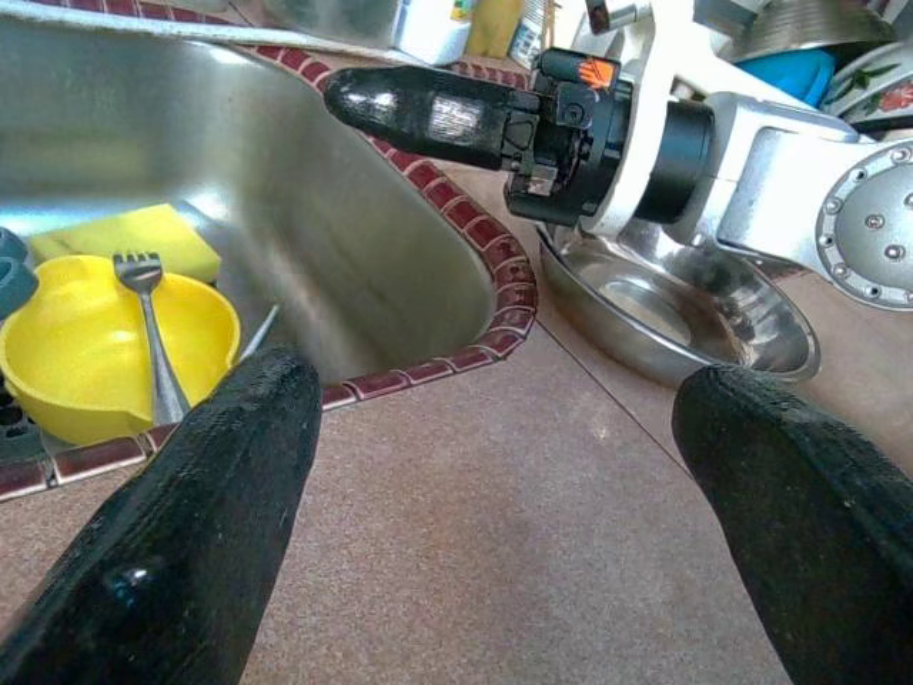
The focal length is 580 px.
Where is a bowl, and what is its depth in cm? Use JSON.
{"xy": [666, 307], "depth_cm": 30.2}
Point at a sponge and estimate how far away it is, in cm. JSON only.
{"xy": [153, 229], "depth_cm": 40.0}
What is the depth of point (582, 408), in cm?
21.2
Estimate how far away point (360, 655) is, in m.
0.122
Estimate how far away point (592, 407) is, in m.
0.215
